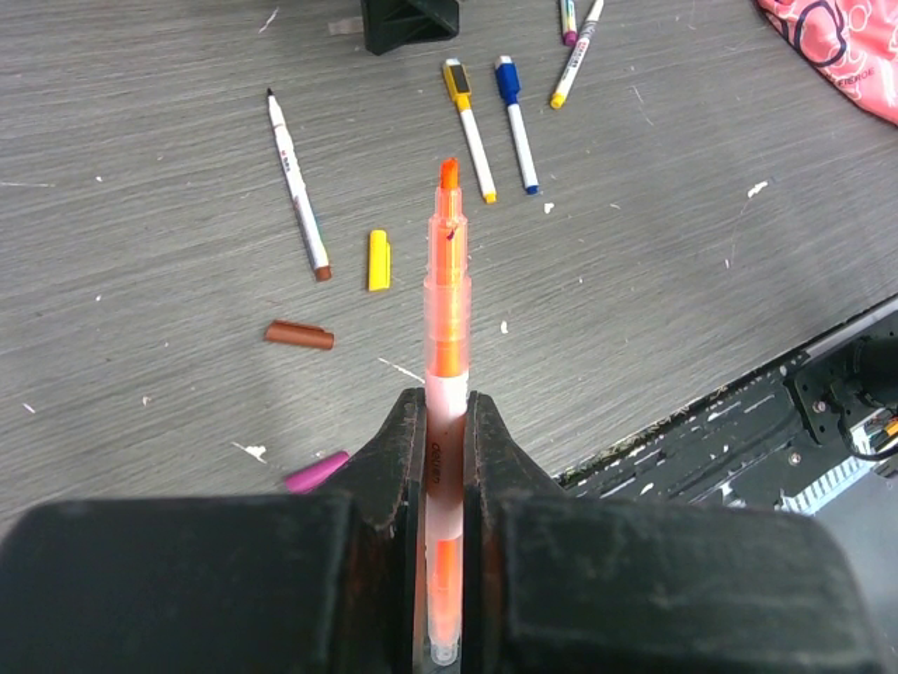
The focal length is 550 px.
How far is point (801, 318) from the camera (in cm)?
51.6
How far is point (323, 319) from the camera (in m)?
0.360
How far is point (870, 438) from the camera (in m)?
0.522
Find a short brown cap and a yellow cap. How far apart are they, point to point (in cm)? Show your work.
Short brown cap: pixel (299, 334), depth ≈ 34.3 cm
Yellow cap: pixel (378, 260), depth ≈ 36.8 cm
Difference in the image plane ≈ 6.8 cm
Depth difference = 36.8 − 34.3 = 2.5 cm
Straight-line distance = √(difference in the image plane² + depth difference²) = √(6.8² + 2.5²) = 7.2 cm
